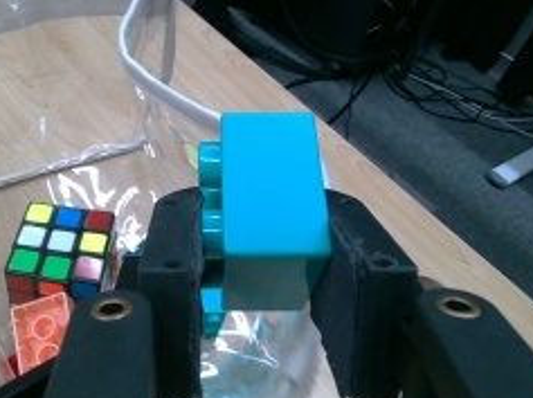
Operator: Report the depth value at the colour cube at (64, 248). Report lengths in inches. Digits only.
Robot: 11.5
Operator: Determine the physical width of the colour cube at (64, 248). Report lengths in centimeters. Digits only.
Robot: 5.7
